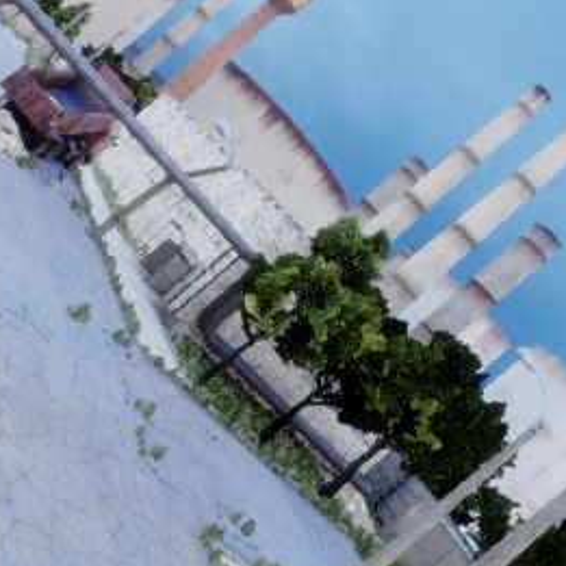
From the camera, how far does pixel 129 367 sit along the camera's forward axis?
22952mm

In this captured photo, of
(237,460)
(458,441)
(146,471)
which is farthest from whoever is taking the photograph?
(458,441)

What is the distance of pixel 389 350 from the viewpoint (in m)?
30.0

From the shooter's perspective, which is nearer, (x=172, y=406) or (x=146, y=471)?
(x=146, y=471)

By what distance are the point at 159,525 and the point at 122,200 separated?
33149mm

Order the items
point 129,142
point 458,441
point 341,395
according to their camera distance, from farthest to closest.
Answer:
point 129,142 → point 458,441 → point 341,395

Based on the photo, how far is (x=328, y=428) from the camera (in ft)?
141

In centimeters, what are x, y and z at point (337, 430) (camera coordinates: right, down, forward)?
(300, 849, 4322)

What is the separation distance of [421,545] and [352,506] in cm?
489

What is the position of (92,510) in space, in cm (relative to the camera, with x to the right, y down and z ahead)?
(-386, 443, 1412)

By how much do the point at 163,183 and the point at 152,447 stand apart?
15.5 meters

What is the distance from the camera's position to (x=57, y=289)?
22022 mm

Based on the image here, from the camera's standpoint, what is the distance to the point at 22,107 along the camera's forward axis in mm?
30734

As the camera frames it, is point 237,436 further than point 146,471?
Yes

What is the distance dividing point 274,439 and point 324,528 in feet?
14.6

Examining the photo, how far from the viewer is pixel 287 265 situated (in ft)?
96.5

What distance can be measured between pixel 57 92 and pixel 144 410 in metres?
21.9

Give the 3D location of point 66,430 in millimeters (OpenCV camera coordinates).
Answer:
(-4885, 3190, 15536)

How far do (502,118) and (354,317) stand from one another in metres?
37.8

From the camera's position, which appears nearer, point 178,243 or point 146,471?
point 146,471

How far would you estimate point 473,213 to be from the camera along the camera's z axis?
55.6 metres

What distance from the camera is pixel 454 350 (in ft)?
114

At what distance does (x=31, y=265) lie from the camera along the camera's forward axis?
21.4 metres
